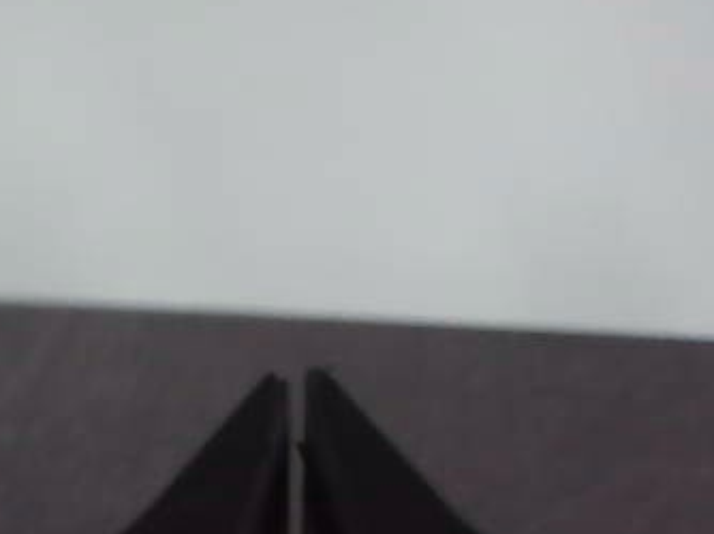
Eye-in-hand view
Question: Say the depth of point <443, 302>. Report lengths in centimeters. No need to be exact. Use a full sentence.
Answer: Seen from the camera, point <443, 302> lies at a depth of 81 cm.

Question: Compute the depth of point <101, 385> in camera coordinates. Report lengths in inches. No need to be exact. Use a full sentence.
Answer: The camera sees point <101, 385> at a depth of 28 in.

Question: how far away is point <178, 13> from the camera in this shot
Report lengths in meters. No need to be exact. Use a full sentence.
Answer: The distance between the lens and point <178, 13> is 0.70 m.

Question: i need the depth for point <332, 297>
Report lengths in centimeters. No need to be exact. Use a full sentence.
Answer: From the viewpoint of this photo, point <332, 297> is 81 cm away.

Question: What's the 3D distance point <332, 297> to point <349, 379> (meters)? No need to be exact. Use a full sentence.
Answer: The Euclidean distance from point <332, 297> to point <349, 379> measures 0.09 m.

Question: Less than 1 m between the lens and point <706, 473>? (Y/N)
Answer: Y

